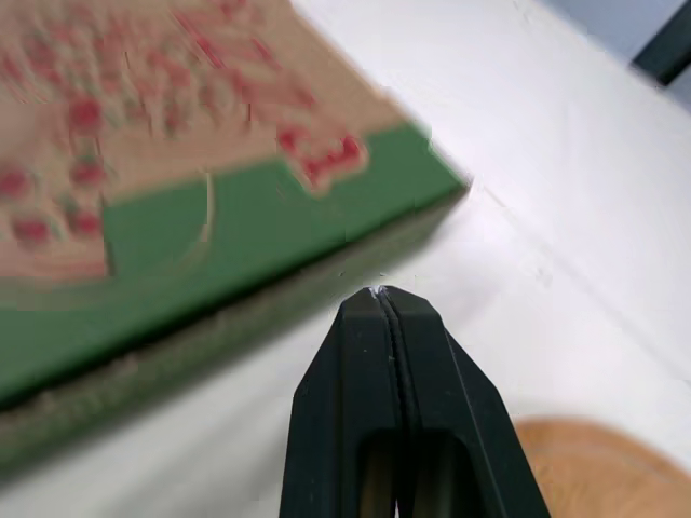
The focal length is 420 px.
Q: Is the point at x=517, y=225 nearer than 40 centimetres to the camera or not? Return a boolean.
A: True
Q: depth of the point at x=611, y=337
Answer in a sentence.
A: Relative to the camera, the point at x=611, y=337 sits at a depth of 22.3 centimetres.
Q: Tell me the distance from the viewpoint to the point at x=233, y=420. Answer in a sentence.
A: Along the camera's viewing axis, the point at x=233, y=420 is 14.6 centimetres out.
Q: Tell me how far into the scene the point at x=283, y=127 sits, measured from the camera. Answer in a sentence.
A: In camera coordinates, the point at x=283, y=127 has a depth of 18.4 centimetres.
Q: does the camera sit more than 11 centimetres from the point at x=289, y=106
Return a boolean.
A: True
